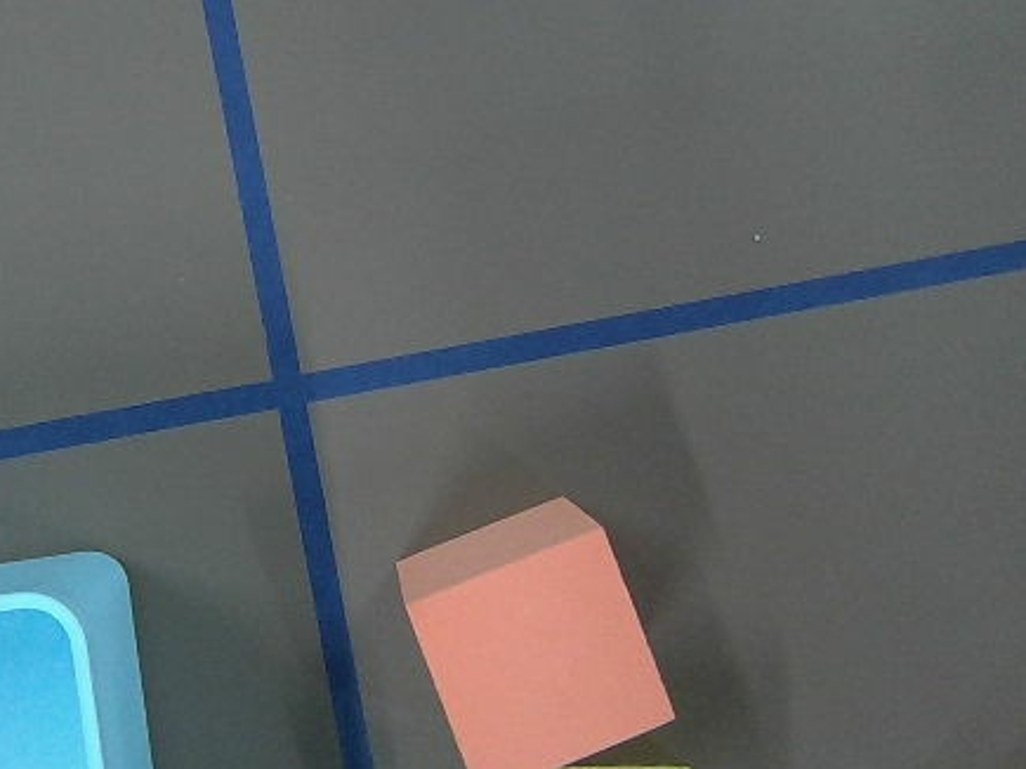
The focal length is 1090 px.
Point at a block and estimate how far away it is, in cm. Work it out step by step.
Location: (520, 605)
Endpoints: (435, 680), (631, 605)
Size in the image = √((631 - 435)² + (680 - 605)²) = 210 px
True size ≈ 6.2 cm
Distance from the camera = focal length × true size / size in the image = 1090 × 6.2 / 210 = 32.2 cm
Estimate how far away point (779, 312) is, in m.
0.384
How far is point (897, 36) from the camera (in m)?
0.387
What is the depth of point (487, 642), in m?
0.322
